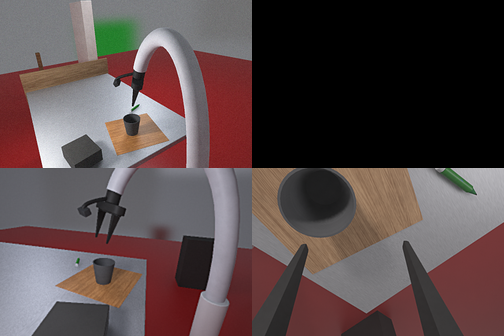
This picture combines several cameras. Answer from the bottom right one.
The lateral offset of the marker from the gripper fingertips is 0.174 m to the right.
To line up with the cup, the gripper must shift left.
